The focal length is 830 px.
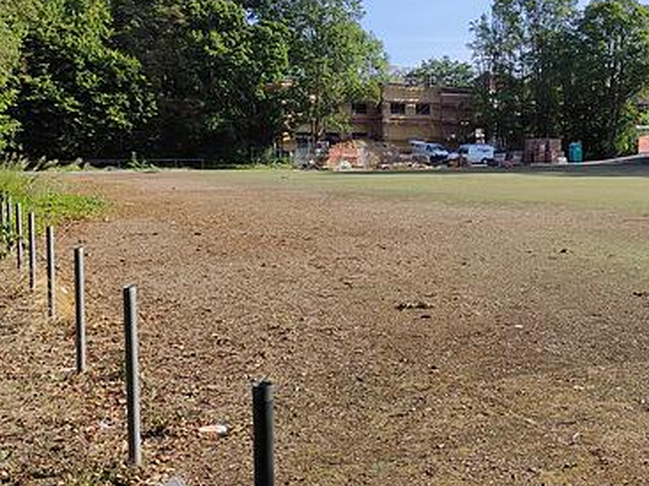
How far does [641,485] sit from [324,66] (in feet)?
247

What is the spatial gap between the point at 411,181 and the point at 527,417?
39894 mm

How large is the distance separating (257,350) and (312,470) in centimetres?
289

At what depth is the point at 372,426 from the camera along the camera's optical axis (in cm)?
527

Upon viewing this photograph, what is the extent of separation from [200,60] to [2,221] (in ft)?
197

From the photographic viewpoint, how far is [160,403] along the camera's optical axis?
236 inches

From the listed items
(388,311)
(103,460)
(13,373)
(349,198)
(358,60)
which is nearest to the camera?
(103,460)

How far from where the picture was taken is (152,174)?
194 ft

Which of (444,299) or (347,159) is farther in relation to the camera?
(347,159)

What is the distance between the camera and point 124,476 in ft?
14.9

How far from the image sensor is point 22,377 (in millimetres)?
6739

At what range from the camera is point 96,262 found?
1392cm

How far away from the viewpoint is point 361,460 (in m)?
4.70

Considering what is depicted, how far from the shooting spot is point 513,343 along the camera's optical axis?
23.7 feet

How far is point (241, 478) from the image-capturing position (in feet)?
15.0

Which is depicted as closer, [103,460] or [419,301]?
[103,460]

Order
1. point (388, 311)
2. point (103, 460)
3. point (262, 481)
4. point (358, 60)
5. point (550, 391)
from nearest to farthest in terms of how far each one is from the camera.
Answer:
point (262, 481) → point (103, 460) → point (550, 391) → point (388, 311) → point (358, 60)

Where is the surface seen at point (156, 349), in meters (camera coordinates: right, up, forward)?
(-1.45, -0.93, 7.66)

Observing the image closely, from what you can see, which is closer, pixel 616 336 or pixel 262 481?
pixel 262 481

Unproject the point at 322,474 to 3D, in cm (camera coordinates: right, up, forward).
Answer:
(0, -124, 454)

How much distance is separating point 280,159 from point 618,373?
234ft

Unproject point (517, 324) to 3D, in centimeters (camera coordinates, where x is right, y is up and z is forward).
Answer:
(191, -81, 803)

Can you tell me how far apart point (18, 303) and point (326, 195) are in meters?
22.8
